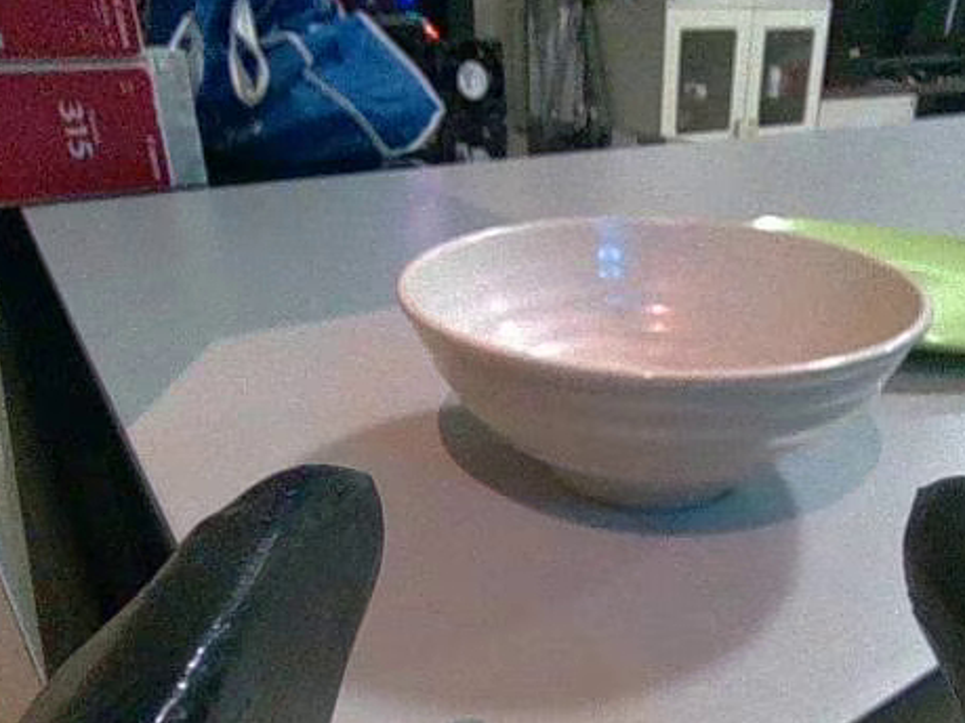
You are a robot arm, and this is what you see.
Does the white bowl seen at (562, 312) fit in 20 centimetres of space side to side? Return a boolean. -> True
